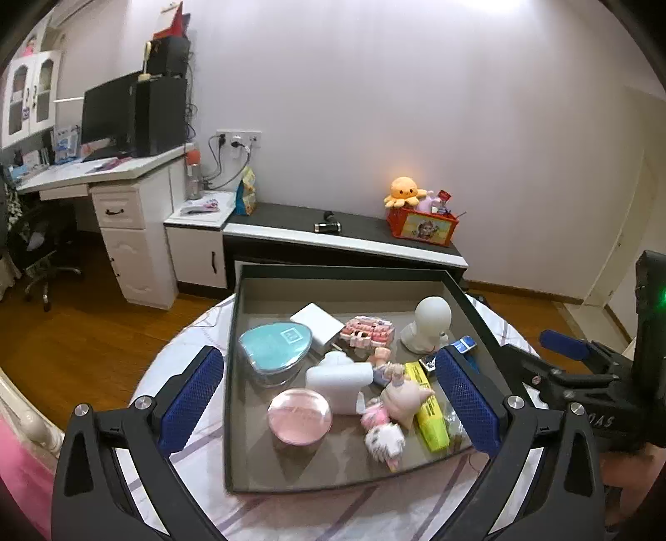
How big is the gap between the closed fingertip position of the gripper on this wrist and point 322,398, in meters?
0.071

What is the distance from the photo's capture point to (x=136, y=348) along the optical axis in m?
0.903

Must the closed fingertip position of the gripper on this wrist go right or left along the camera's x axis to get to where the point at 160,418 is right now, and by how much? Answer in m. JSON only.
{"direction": "left", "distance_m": 0.050}

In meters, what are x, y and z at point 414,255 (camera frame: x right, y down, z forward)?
(0.399, -0.084, 1.121)

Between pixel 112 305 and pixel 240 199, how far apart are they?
947 millimetres

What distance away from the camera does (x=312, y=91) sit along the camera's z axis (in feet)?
3.310

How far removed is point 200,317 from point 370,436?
23.1 cm

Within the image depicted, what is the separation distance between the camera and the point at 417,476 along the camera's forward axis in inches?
6.54

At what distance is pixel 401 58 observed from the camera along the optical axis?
888 mm

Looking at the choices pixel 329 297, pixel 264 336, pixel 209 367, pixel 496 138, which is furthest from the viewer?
pixel 496 138

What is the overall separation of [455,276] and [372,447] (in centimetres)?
119.4

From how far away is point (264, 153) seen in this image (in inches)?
46.91

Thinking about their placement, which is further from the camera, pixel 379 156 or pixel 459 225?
pixel 459 225

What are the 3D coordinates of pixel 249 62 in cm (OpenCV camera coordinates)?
(-37.5, -103.0, 88.9)

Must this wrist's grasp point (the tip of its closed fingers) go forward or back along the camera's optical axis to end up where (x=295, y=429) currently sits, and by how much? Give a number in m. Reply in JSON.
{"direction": "forward", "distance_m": 0.021}

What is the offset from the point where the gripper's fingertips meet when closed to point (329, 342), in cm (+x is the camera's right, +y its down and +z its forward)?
(0.2, 3.5, 12.5)

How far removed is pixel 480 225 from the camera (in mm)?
1422

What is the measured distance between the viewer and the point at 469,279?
1675mm

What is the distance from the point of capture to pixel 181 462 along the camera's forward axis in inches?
5.67

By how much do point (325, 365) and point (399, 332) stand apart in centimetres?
13.6

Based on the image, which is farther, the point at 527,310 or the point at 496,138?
the point at 527,310

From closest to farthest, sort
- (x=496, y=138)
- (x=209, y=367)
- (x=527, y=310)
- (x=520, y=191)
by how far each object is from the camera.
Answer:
(x=209, y=367), (x=496, y=138), (x=520, y=191), (x=527, y=310)

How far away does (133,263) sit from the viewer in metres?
0.937

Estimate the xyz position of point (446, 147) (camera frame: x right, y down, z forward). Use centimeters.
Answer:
(64.5, -68.0, 116.0)

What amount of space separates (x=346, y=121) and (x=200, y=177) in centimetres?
80.6

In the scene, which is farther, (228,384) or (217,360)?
(228,384)

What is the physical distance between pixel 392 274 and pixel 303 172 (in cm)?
109.0
